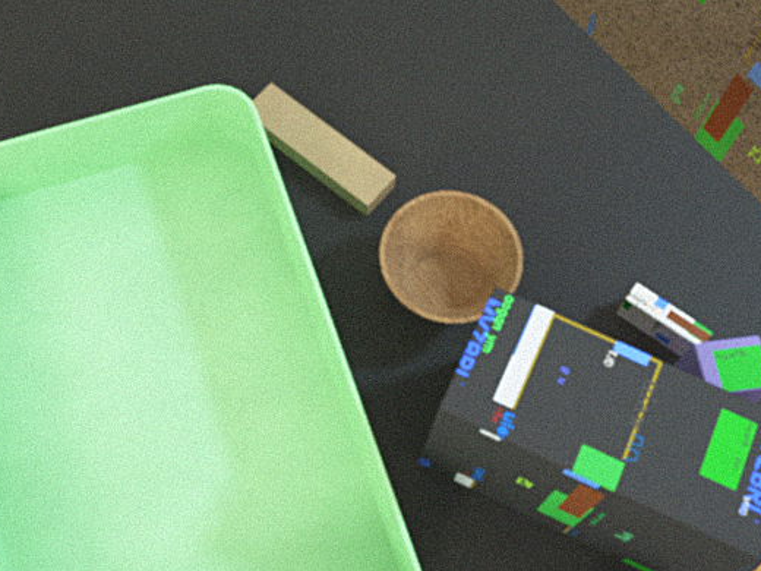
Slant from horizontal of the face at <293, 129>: 0 deg
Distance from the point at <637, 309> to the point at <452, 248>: 11.5 cm
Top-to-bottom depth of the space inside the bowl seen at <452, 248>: 3.9 cm
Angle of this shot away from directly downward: 22 deg
